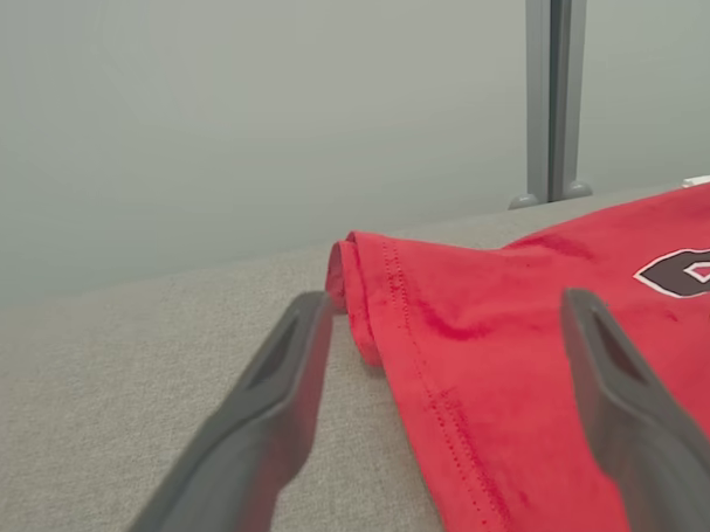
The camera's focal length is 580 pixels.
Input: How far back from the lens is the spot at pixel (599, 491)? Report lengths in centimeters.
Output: Somewhere near 17 centimeters.
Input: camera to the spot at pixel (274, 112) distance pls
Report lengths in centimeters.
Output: Its depth is about 60 centimeters.
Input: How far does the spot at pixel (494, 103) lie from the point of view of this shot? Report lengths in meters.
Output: That's 0.62 meters.
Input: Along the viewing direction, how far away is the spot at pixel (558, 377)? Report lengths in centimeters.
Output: I'd estimate 20 centimeters.
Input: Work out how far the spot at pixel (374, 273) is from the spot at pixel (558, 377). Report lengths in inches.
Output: The distance is about 4 inches.
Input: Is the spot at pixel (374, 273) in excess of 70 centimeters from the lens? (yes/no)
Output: no
